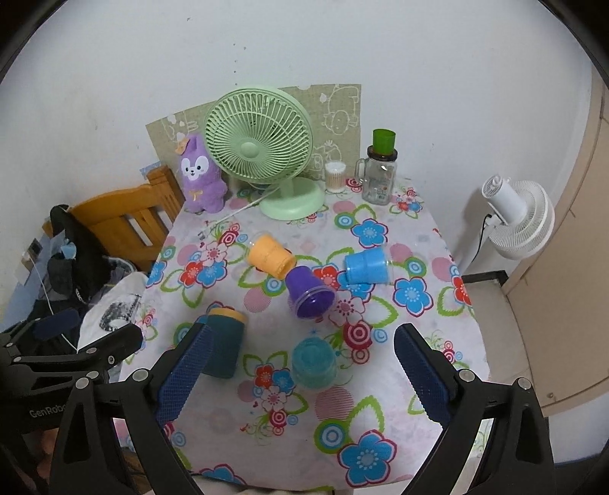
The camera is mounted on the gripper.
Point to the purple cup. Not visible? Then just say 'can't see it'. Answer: (308, 290)
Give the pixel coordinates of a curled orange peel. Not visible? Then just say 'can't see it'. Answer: can't see it
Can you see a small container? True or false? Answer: True
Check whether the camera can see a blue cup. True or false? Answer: True
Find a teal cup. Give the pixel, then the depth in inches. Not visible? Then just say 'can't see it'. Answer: (314, 363), 11 in
